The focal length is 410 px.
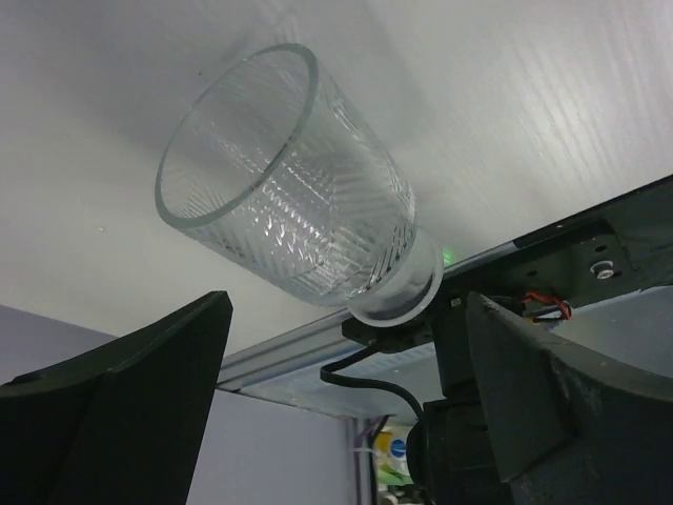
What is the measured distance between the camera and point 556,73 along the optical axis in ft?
0.495

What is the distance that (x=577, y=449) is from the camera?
7.5cm

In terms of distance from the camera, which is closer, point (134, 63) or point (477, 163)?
point (134, 63)

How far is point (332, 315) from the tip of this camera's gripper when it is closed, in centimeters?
17.3

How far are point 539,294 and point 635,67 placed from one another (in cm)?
16.9

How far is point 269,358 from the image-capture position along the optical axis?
1.265 ft

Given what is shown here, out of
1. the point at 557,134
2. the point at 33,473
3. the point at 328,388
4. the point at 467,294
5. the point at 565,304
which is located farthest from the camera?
the point at 328,388

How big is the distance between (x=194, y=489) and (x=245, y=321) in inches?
8.21

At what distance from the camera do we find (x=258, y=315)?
0.316 meters

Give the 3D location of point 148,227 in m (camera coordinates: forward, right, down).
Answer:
(0.220, -0.104, -0.014)

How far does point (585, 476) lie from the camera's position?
73 millimetres

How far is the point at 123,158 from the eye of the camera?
17.8 cm

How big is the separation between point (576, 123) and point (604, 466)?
147 millimetres

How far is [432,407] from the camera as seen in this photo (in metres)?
0.259

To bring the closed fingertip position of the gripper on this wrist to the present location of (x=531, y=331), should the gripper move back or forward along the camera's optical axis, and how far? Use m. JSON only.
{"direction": "back", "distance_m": 0.046}

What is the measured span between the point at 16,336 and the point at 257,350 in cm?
19.2

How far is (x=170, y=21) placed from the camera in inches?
5.15

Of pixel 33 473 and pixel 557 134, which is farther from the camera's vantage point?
pixel 557 134

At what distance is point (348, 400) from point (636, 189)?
405 millimetres

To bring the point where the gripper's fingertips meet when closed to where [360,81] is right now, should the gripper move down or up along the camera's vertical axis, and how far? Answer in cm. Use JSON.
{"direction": "up", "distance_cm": 8.3}

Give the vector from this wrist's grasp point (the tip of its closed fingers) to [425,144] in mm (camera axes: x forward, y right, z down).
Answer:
(29, 35, -66)

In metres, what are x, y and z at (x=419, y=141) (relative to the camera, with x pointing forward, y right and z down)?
(0.176, 0.033, -0.048)

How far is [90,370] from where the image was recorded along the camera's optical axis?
0.079m

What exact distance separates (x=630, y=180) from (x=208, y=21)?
0.202 metres

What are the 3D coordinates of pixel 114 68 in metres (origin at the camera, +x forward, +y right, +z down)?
(0.144, -0.081, -0.065)

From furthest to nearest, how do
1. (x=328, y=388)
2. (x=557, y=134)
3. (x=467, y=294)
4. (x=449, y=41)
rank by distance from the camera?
1. (x=328, y=388)
2. (x=467, y=294)
3. (x=557, y=134)
4. (x=449, y=41)
